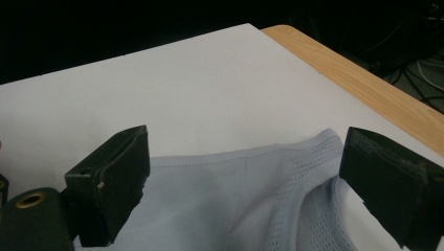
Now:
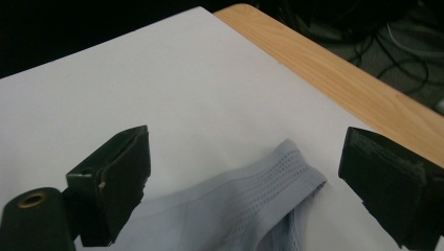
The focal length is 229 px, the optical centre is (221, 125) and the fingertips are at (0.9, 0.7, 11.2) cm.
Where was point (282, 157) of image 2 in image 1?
[325, 140]
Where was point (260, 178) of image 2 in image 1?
[305, 152]
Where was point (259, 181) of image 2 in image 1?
[304, 153]
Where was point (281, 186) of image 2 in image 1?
[323, 159]
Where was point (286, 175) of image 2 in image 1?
[328, 152]
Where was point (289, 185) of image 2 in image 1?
[332, 160]
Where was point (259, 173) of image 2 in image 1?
[304, 149]
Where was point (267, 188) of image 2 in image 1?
[312, 160]
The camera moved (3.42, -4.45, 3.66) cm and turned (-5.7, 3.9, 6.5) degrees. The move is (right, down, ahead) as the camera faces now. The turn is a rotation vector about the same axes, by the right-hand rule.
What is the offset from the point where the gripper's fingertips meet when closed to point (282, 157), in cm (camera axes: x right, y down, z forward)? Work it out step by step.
In image 1: (325, 140)
Lens distortion: small
Corrected for the turn = (325, 140) rotated by (5.7, -3.9, -6.5) degrees = (307, 106)
Shift in y = 106 - 157 = -51 px
Pixels from centre = 106 - 125 = -19 px
Depth = (focal length · move down - pixels from centre · move ahead) / shift = (229 · (-4.45) - (-19) · 3.66) / (-51) = (-1019.05 - (-69.54)) / (-51) = -949.51 / (-51) = 18.6 cm
Right of the camera = (x - centre x) · depth / focal length = (282 - 221) · 18.6 / 229 = 5.0 cm
Down from the camera = (y - centre y) · depth / focal length = (157 - 125) · 18.6 / 229 = 2.6 cm
Offset = (right, down, depth) - fingertips = (5.0, 2.6, 18.6) - (0.9, 0.7, 11.2) = (4.1, 1.9, 7.4) cm
Is that point where the fingertips would close? no
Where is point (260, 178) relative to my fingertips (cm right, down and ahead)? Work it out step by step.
In image 1: (305, 152)
Lens distortion: small
Corrected for the turn = (305, 152) rotated by (5.7, -3.9, -6.5) degrees = (289, 120)
Shift in y = 120 - 178 = -58 px
Pixels from centre = 120 - 125 = -5 px
Depth = (focal length · move down - pixels from centre · move ahead) / shift = (229 · (-4.45) - (-5) · 3.66) / (-58) = (-1019.05 - (-18.3)) / (-58) = -1000.75 / (-58) = 17.3 cm
Right of the camera = (x - centre x) · depth / focal length = (260 - 221) · 17.3 / 229 = 2.9 cm
Down from the camera = (y - centre y) · depth / focal length = (178 - 125) · 17.3 / 229 = 4.0 cm
Offset = (right, down, depth) - fingertips = (2.9, 4.0, 17.3) - (0.9, 0.7, 11.2) = (2.0, 3.3, 6.1) cm
Is that point where the fingertips would close? no
